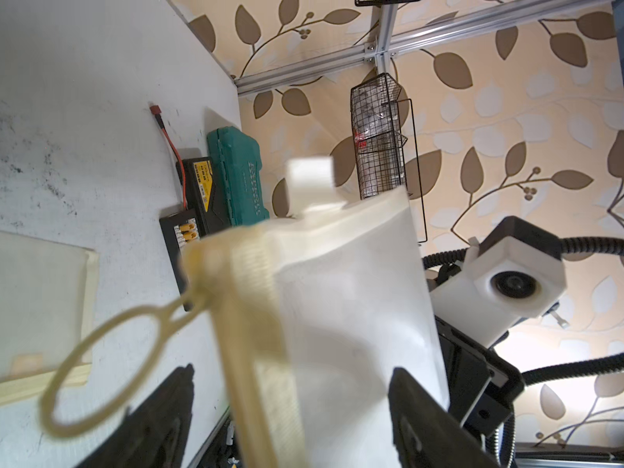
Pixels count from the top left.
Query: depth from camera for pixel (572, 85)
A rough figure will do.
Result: The depth is 67 cm.
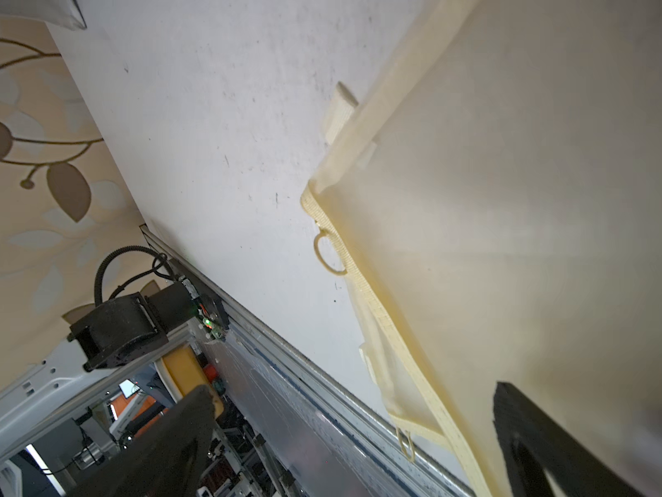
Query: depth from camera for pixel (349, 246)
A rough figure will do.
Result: The depth is 15 cm.
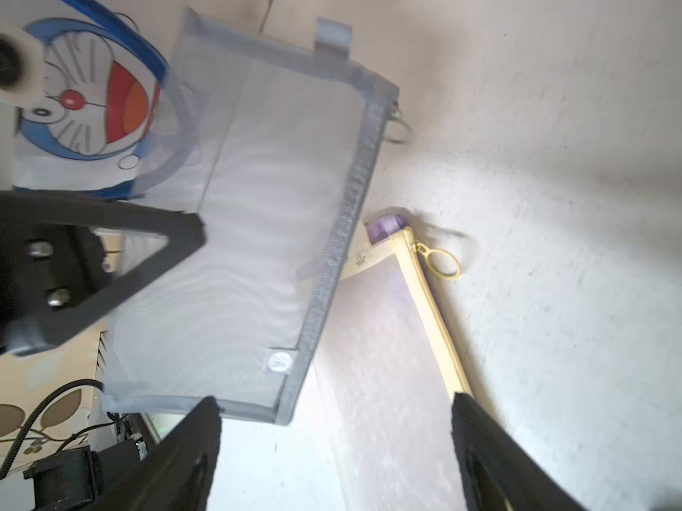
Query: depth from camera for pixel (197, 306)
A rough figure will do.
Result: The depth is 17 cm.
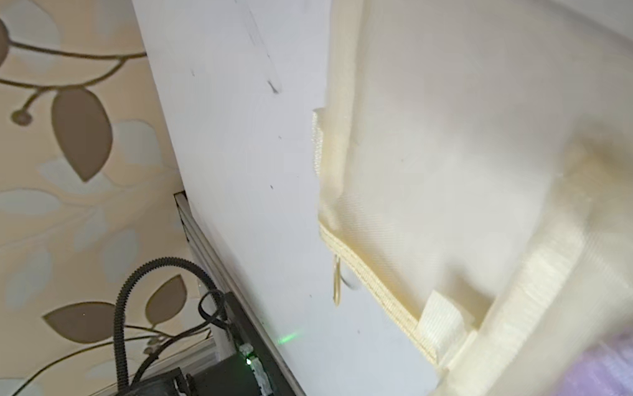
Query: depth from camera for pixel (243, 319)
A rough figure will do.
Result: The depth is 47 cm.
